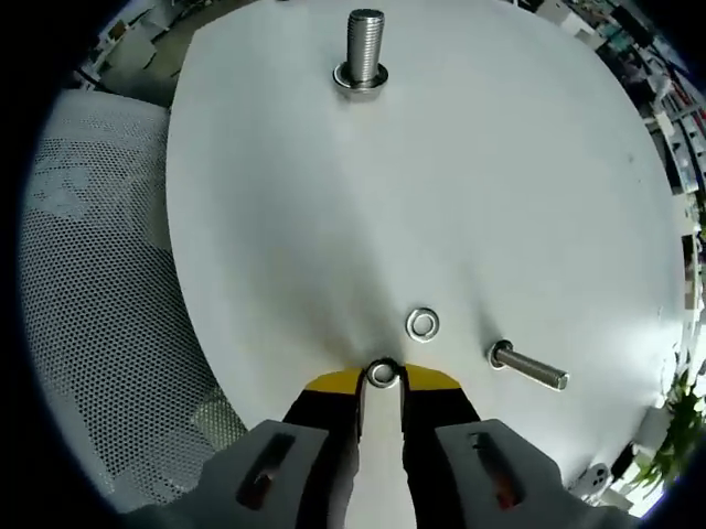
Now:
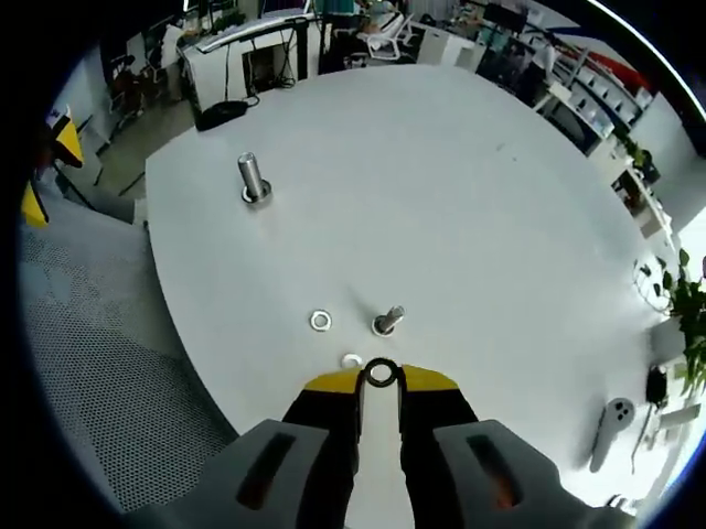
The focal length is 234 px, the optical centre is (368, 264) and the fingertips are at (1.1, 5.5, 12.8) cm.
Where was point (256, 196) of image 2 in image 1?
[359, 82]
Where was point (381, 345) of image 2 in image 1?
[484, 377]
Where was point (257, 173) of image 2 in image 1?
[376, 46]
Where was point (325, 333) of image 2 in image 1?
[424, 344]
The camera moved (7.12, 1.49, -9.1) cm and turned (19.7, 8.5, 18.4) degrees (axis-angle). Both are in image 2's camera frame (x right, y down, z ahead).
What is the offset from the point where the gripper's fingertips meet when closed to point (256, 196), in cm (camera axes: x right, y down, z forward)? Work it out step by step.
In image 1: (359, 82)
Lens distortion: too large to triangulate
Estimated depth ≈ 23.2 cm
Right of the camera ≈ -12.6 cm
Down from the camera ≈ -7.6 cm
Offset = (right, down, depth) − fingertips = (-12.6, -7.6, 23.2) − (1.1, 5.5, 12.8) = (-13.7, -13.1, 10.4) cm
Would closing now pinch that exact spot? no
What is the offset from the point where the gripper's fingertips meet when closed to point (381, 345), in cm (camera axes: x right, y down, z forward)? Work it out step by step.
In image 1: (484, 377)
Lens distortion: too large to triangulate
Estimated depth ≈ 19.9 cm
Right of the camera ≈ 1.1 cm
Down from the camera ≈ 7.2 cm
Offset = (right, down, depth) − fingertips = (1.1, 7.2, 19.9) − (1.1, 5.5, 12.8) = (0.0, 1.7, 7.1) cm
Would closing now pinch that exact spot? no
